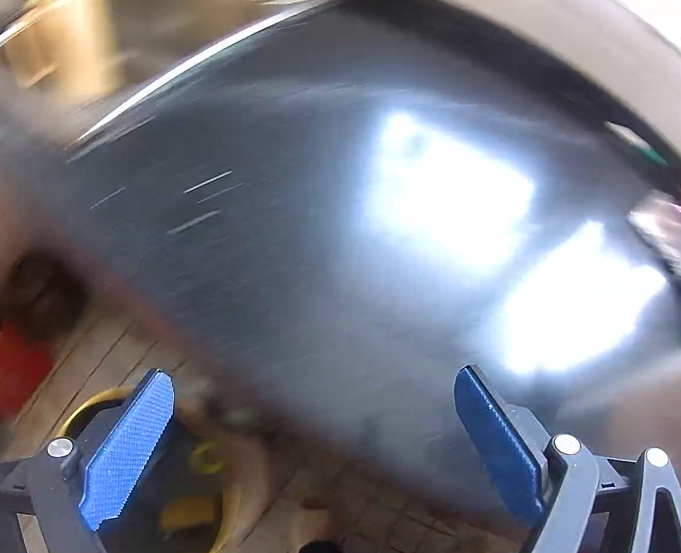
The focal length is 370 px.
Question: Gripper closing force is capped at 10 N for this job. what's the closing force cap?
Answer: The closing force is capped at 10 N.

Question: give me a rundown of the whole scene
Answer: A glossy dark surface fills most of the view, with bright light reflecting off it and motion blur throughout. Two gripper fingers with blue pads come in from the bottom corners. Below the surface there's a tiled floor, a round yellow-rimmed container at lower left and something red at the left edge.

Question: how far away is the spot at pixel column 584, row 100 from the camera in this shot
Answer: ~38.9 cm

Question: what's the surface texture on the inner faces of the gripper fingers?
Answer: They have a fine, grid-like textured pattern.

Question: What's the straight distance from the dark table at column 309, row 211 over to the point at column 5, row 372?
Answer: ~94.7 cm

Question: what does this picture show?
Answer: A blurry wrist-camera view of an open two-finger gripper over a shiny dark counter, with a tiled floor below.

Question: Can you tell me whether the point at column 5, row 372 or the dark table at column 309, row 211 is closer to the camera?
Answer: The dark table

